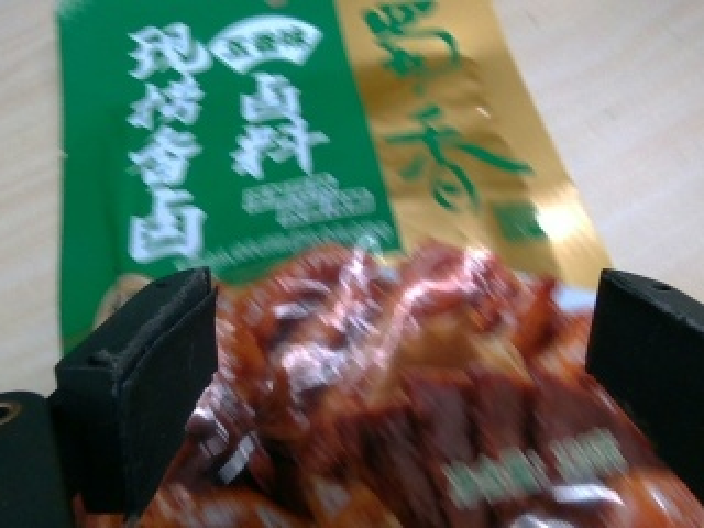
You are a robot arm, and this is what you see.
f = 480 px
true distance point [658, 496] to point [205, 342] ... 105 mm.
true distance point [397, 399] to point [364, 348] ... 15 mm.
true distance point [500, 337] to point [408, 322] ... 24 mm.
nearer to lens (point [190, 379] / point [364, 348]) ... Point [190, 379].
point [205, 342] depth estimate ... 87 mm.
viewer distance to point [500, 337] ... 122 mm.
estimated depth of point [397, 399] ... 116 mm.
